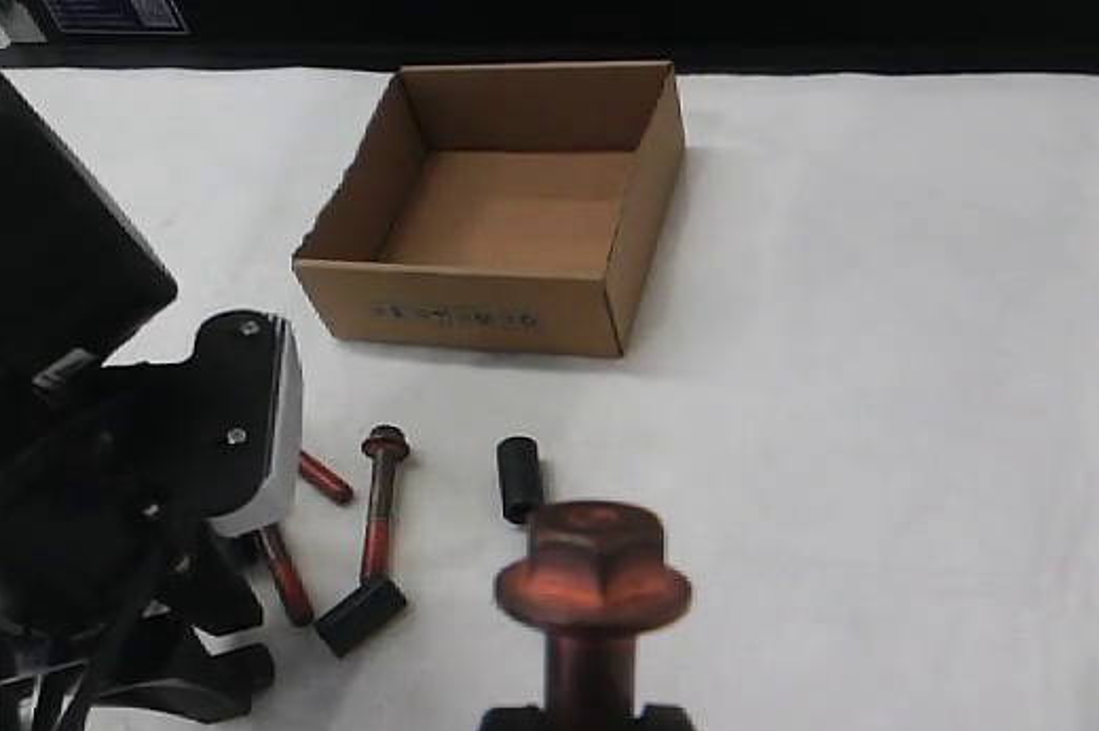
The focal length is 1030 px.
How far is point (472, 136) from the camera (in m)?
0.571
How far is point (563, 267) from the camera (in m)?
0.508
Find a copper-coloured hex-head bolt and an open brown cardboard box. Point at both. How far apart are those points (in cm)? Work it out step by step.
Copper-coloured hex-head bolt: at (592, 598), depth: about 9.4 cm
Open brown cardboard box: at (459, 315), depth: about 46.5 cm
Gap across the image: about 9.6 cm
Depth gap = 46.5 - 9.4 = 37.1 cm
Total distance = sqrt(gap across the image^2 + depth gap^2) = sqrt(9.6^2 + 37.1^2) = 38.3 cm
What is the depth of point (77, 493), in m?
0.273
